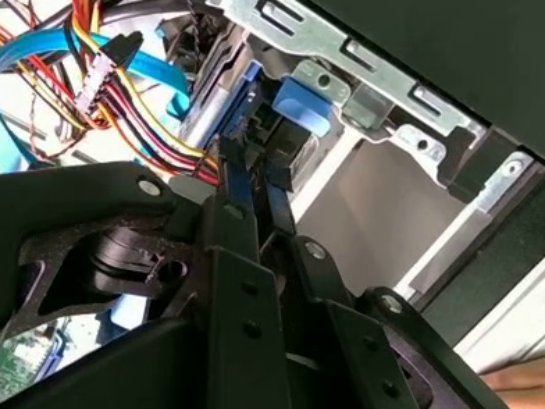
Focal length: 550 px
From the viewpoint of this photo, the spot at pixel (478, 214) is 17.0 centimetres away.
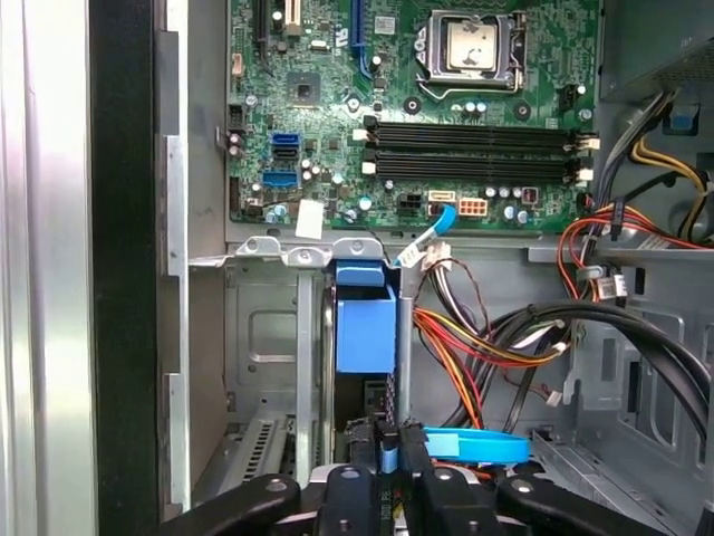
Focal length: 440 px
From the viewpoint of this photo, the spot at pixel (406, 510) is 12.4 centimetres away.
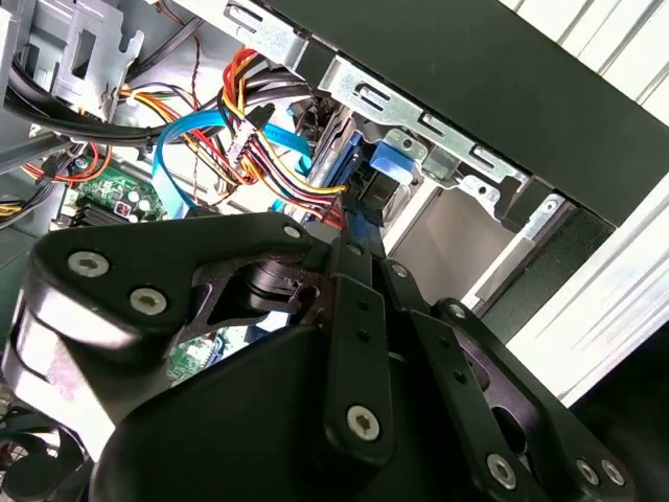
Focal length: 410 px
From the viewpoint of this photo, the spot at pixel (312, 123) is 27.4 centimetres away.
